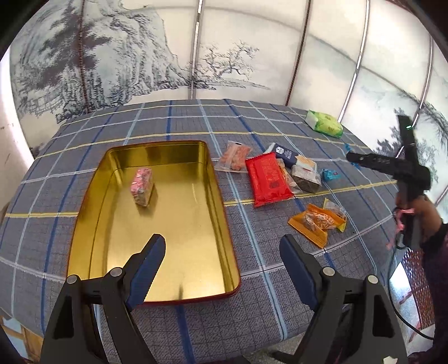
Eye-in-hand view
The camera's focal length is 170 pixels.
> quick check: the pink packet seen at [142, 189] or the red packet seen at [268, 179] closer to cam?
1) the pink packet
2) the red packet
1) the pink packet
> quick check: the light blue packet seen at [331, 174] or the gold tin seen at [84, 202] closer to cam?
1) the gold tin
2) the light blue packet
1) the gold tin
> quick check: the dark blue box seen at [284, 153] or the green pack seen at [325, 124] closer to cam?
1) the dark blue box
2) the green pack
1) the dark blue box
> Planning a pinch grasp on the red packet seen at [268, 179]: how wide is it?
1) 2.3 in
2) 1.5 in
1) 2.3 in
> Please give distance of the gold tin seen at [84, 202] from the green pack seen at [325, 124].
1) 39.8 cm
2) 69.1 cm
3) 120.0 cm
2) 69.1 cm
